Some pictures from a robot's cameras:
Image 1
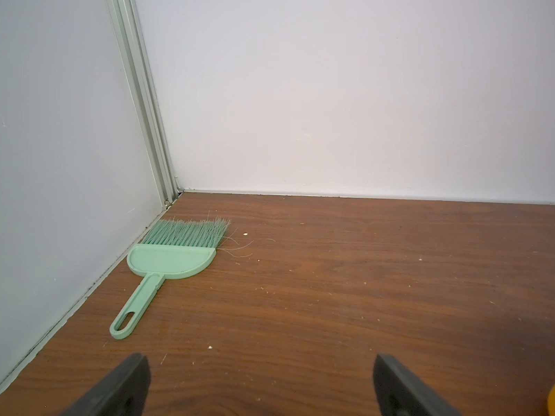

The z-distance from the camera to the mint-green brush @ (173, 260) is 30.4 centimetres.
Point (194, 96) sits 44.0 centimetres from the camera.
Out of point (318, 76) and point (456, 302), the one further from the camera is point (318, 76).
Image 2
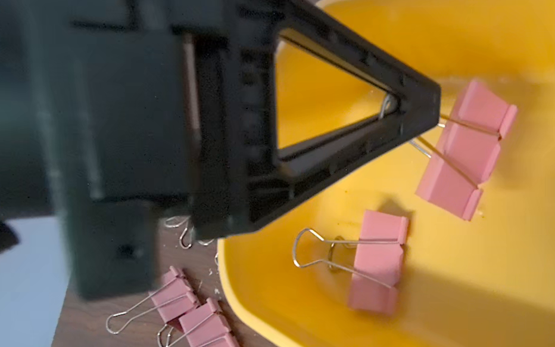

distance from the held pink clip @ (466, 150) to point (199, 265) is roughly 27.4 centimetres
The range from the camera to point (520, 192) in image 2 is 17.6 centimetres.
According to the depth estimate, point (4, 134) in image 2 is 10.1 centimetres from the camera.
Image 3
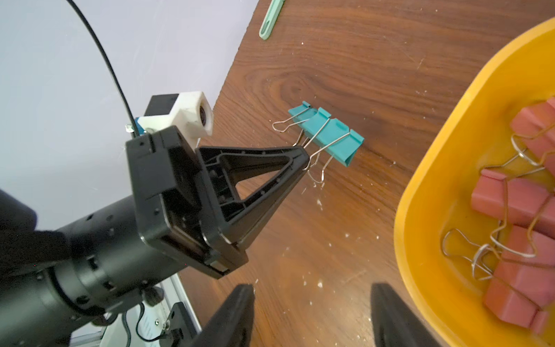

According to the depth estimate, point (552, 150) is 13.0 centimetres from the camera.
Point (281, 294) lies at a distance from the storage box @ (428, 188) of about 19.1 centimetres.
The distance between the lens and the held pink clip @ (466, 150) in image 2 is 16.1 centimetres.
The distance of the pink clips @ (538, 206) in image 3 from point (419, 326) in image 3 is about 13.3 centimetres.
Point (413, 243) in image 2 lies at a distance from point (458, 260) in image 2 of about 2.9 centimetres.
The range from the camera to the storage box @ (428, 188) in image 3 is 13.9 centimetres.
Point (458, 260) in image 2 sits 19.2 centimetres from the camera.
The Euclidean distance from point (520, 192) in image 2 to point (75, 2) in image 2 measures 18.1 centimetres.
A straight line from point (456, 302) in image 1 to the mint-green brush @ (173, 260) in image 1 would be 33.7 centimetres long.
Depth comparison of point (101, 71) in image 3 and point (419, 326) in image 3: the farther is point (101, 71) in image 3.
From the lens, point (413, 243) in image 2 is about 21.5 centimetres away.
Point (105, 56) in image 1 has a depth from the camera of 34.7 centimetres.
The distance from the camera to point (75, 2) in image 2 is 8.4 centimetres.
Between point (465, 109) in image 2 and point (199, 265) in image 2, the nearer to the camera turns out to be point (465, 109) in image 2.
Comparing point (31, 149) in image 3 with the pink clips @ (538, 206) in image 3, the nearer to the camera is the pink clips @ (538, 206) in image 3.
